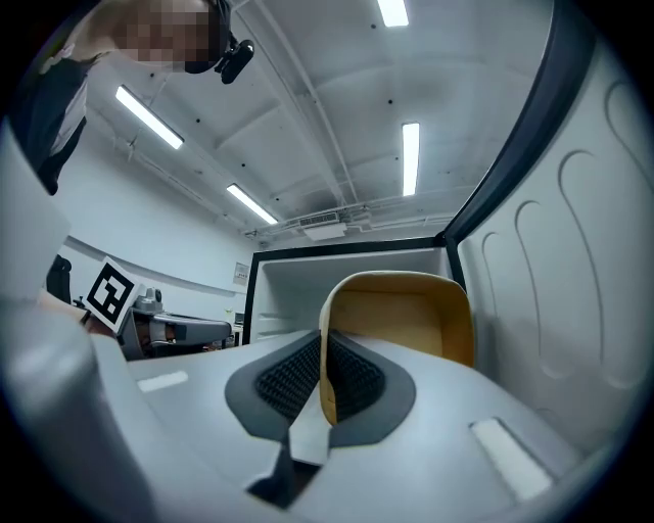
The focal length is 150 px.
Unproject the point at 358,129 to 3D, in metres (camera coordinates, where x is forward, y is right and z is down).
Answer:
(1.967, 0.477, -1.984)

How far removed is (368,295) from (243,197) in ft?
9.281

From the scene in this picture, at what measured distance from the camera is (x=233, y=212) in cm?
319.9

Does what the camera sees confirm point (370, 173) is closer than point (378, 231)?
Yes

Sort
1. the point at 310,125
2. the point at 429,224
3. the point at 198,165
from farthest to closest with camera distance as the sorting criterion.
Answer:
the point at 429,224, the point at 198,165, the point at 310,125

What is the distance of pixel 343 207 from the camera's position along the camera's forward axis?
9.171ft

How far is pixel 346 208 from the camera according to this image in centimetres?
331.4

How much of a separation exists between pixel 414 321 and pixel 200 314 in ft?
12.917

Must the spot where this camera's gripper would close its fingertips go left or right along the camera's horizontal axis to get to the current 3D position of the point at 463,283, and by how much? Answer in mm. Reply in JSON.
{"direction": "right", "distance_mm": 199}

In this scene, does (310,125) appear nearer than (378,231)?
Yes

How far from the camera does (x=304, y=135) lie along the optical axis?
1857mm

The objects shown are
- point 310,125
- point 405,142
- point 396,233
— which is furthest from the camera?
point 396,233

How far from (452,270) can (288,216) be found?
4008mm

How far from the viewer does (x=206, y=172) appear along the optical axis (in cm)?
220.4

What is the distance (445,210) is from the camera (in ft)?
9.036

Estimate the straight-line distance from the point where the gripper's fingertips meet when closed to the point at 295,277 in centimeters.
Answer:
30.1

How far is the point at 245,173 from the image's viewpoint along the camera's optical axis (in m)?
2.547

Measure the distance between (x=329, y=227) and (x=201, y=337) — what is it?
10.590 feet

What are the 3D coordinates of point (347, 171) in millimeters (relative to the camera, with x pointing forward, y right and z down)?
(2705, 392, -1640)

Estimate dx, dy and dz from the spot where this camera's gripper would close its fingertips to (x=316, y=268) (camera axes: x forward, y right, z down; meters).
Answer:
(0.235, -0.018, -0.029)

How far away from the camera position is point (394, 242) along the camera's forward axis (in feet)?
0.909

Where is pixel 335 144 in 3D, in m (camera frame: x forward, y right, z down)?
(2.030, 0.126, -1.703)

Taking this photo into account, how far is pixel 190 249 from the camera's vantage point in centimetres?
256.3

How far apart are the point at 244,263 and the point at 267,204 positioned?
176.3cm

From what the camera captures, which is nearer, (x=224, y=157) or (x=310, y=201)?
(x=224, y=157)

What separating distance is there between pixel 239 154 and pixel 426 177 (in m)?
3.669

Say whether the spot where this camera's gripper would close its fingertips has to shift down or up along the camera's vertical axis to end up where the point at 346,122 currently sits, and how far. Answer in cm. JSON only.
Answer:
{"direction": "up", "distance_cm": 207.5}
